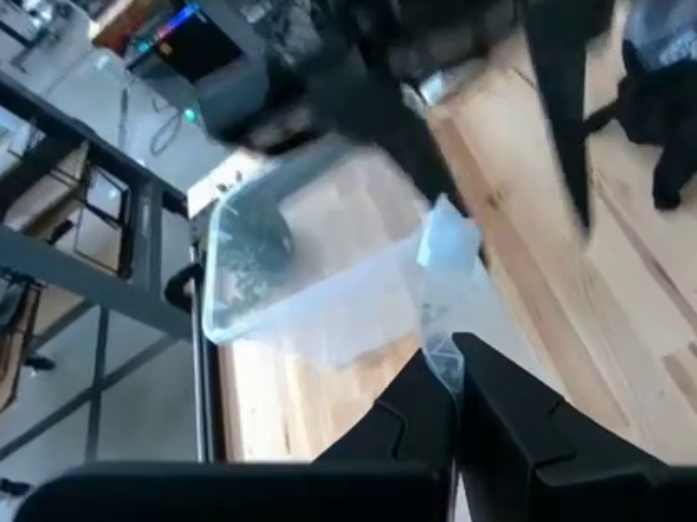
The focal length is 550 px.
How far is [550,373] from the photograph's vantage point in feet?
1.463

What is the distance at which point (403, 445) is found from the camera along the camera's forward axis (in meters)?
0.062

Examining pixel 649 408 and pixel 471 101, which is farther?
pixel 471 101

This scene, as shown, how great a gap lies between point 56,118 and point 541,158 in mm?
1679

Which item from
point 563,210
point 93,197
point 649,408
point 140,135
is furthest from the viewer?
point 140,135

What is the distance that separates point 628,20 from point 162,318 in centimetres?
149.1

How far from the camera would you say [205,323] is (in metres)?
0.515

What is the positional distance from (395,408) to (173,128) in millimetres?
3361

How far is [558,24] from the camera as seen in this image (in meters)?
0.155

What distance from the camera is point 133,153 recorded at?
3.357 m

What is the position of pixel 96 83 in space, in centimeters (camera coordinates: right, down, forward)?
(-183.4, -130.8, 419.2)

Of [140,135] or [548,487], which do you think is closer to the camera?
[548,487]

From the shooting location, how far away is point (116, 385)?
233.3cm

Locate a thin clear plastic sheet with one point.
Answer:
[442,271]

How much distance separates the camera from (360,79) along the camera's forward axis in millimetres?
182

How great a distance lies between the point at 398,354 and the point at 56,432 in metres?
2.381

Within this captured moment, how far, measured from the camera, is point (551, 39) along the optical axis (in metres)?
0.157

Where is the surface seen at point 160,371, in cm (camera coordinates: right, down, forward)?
(-72.5, 43.3, 219.8)
